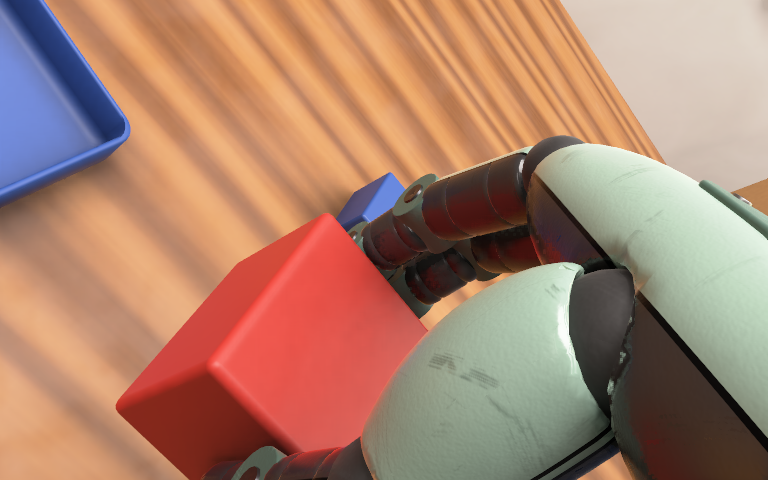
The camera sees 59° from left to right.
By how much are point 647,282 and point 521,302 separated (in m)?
0.014

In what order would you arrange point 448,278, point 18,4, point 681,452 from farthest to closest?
point 18,4 > point 448,278 > point 681,452

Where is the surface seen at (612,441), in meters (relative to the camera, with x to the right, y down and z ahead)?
(0.026, 0.023, 0.077)

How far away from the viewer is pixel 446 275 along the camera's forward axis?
0.165 meters

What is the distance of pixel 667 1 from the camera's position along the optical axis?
204.2 cm

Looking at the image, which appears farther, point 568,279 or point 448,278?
point 448,278

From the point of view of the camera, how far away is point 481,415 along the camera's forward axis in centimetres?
7.8

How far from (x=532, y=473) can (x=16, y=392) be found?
9.75 inches

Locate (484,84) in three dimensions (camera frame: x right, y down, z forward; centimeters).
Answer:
(9.7, -15.0, 65.1)

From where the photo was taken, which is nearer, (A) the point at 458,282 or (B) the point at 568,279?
(B) the point at 568,279

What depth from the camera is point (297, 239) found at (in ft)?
0.476

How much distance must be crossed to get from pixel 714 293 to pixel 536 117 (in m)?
0.671

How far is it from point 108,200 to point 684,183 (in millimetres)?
288

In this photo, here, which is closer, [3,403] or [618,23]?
[3,403]

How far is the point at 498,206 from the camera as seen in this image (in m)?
0.129

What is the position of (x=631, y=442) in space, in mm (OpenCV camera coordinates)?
(25, 20, 67)

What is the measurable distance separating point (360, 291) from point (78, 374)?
0.189 m

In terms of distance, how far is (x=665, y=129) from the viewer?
2286 millimetres

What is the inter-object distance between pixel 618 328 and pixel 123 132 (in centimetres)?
28.4

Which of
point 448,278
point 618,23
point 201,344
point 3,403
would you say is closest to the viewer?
point 201,344

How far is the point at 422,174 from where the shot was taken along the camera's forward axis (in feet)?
1.706

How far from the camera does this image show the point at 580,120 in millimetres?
800

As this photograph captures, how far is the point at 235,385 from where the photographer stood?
11.5 centimetres
